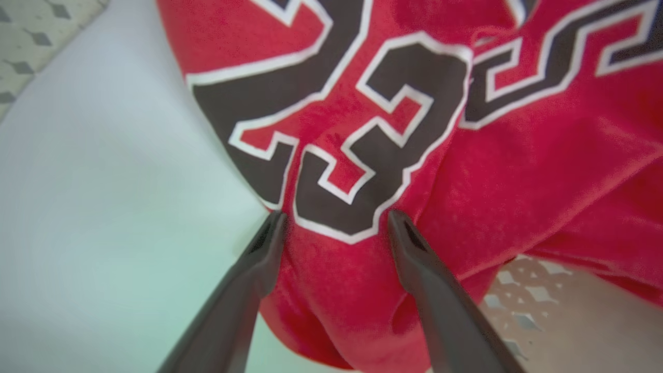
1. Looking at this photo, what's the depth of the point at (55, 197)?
The depth is 0.094 metres.
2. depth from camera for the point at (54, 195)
Its depth is about 0.094 metres.
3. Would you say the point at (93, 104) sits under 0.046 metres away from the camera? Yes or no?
no
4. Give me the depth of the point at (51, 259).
I'd say 0.101 metres.
